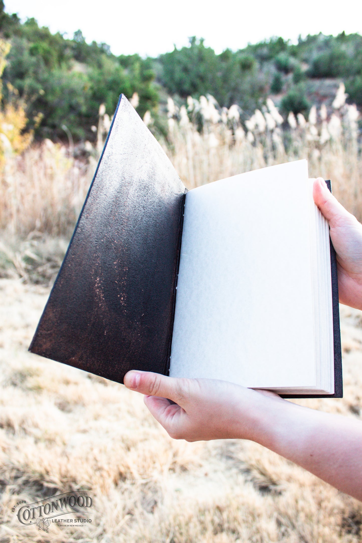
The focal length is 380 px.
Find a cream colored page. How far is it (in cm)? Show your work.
Position in the image: (246, 281)
Endpoints: (240, 384), (256, 170)
Apparent size = sqrt((256 - 240)^2 + (384 - 170)^2) = 215 px
Actual size ≈ 19.6 cm
Distance from the camera = focal length * actual size / apparent size = 380 * 19.6 / 215 = 34.6 cm
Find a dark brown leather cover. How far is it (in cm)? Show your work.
Position in the image: (120, 262)
Endpoints: (99, 373), (131, 106)
Apparent size = sqrt((131 - 99)^2 + (373 - 106)^2) = 269 px
Actual size ≈ 22.0 cm
Distance from the camera = focal length * actual size / apparent size = 380 * 22.0 / 269 = 31.1 cm
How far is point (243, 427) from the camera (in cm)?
32.9
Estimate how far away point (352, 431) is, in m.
0.299
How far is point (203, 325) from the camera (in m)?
0.353
